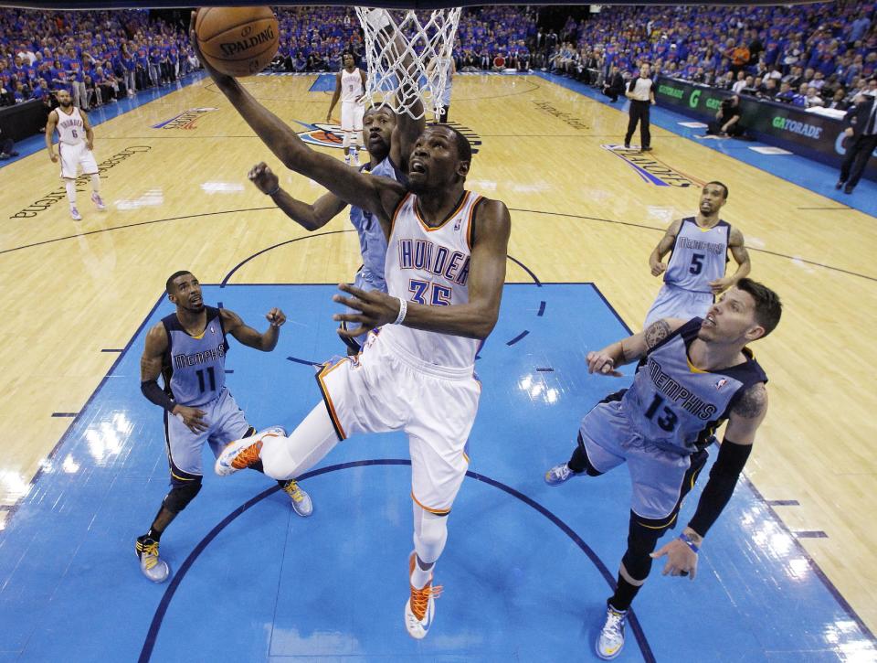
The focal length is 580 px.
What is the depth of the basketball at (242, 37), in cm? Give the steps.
Endpoints: (197, 41), (279, 41)
True size ≈ 34.3 cm
Size in pixels = 279 − 197 = 82 px
Depth = focal length × true size / size in pixels = 580 × 34.3 / 82 = 242.6 cm
